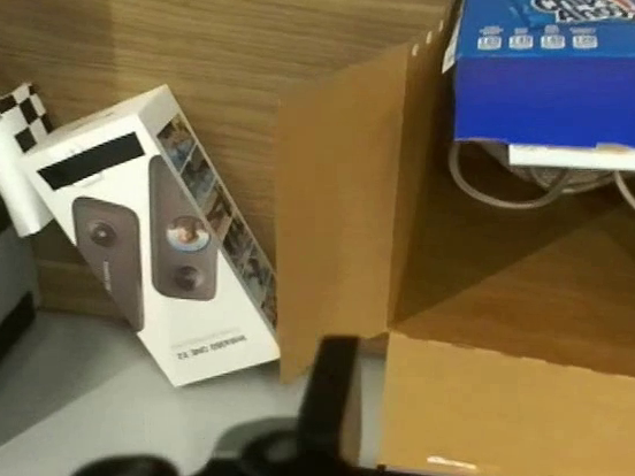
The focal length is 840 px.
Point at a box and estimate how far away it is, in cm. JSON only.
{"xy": [121, 173], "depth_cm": 61.9}
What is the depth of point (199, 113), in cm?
65.6
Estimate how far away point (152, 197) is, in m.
0.628
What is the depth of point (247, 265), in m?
0.684
